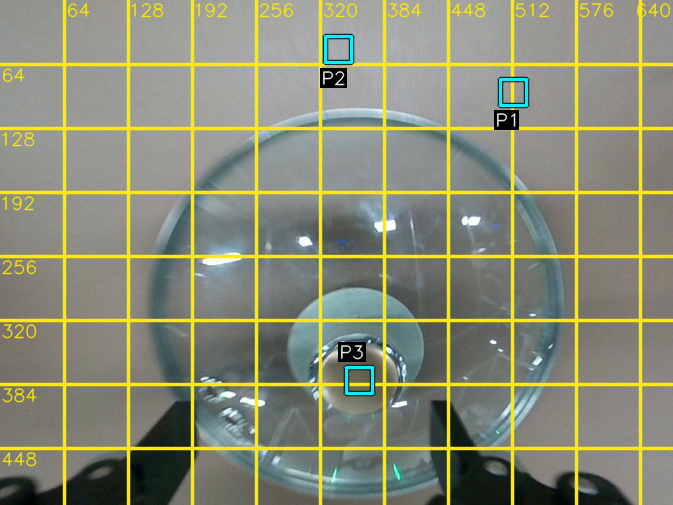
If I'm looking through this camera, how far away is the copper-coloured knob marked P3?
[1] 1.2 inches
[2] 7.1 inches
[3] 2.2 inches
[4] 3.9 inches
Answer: 2
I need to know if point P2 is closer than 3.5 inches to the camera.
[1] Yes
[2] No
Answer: 2
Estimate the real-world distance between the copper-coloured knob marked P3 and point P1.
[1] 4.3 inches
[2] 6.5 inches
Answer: 2
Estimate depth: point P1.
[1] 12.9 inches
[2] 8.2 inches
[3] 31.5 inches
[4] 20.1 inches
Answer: 2
